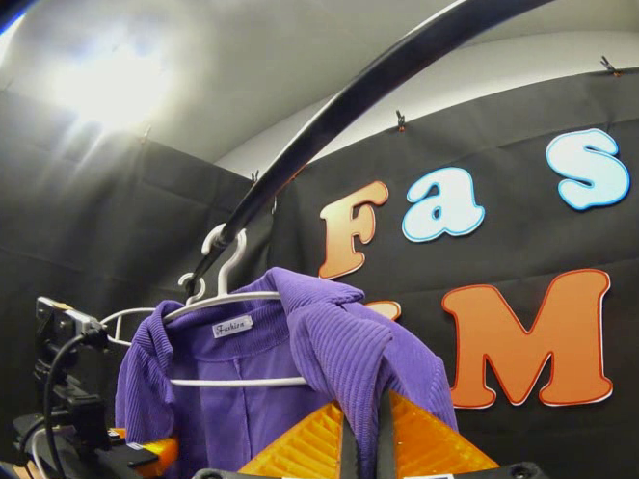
Find the depth of the spot at pixel (613, 276).
393 mm
Which one is closer to the lens, the spot at pixel (539, 380) or the spot at pixel (124, 298), in this image?
The spot at pixel (539, 380)
So how far away from us is the spot at pixel (462, 78) in this picture?
1520 mm
Say the depth of the spot at pixel (410, 189).
910 mm
How far is the spot at pixel (186, 255) from me, looking through this camera?
1135 mm
Q: distance between the spot at pixel (313, 241) and the spot at pixel (539, 380)?
924 mm
